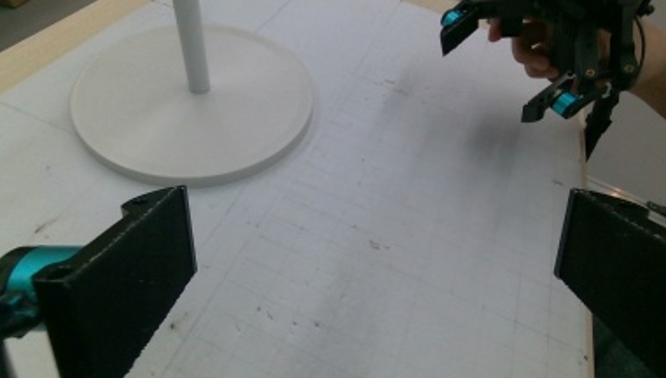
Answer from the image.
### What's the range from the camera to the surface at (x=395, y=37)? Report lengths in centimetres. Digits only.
46.3

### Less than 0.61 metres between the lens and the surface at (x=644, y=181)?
nope

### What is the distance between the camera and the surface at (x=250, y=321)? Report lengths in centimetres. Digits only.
24.3

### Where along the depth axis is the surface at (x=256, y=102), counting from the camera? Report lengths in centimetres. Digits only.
34.5

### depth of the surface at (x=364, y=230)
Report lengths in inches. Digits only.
11.6

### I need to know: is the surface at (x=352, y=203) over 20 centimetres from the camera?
yep

